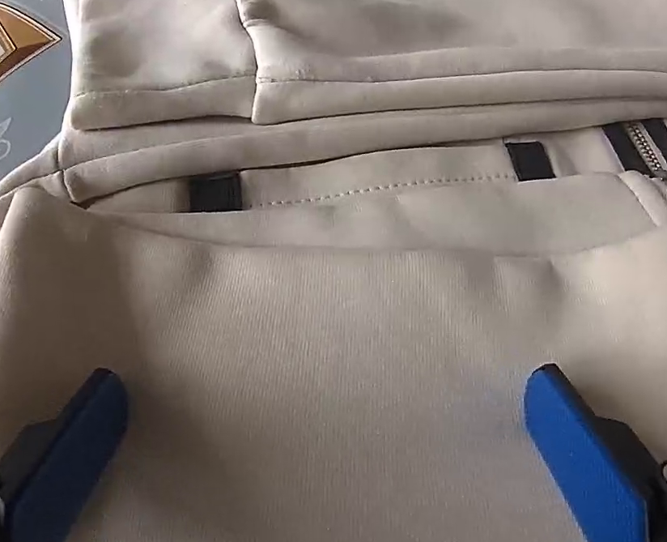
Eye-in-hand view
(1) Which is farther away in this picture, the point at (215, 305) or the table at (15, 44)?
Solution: The table at (15, 44).
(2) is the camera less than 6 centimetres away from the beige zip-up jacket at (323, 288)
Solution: No.
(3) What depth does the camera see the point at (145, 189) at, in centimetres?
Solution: 14.4 centimetres.
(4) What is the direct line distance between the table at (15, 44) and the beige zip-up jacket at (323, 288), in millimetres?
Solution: 221 millimetres.
